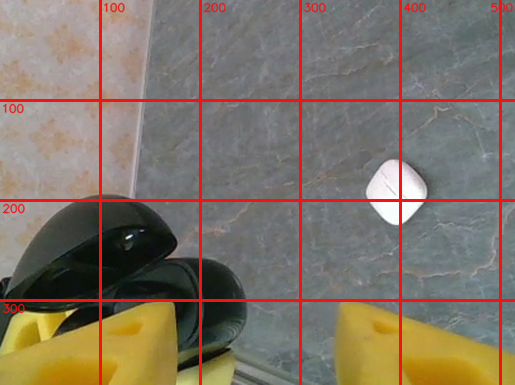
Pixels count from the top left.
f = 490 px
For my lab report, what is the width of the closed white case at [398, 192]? 4.4 centimetres.
